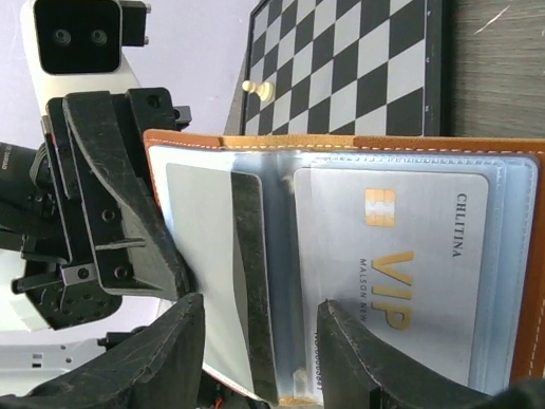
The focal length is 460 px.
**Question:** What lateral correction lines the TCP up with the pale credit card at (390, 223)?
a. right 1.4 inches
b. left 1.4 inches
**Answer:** a. right 1.4 inches

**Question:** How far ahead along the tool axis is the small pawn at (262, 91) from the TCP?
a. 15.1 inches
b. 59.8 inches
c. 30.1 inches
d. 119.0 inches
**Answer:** a. 15.1 inches

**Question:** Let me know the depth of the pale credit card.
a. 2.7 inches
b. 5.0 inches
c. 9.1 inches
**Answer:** b. 5.0 inches

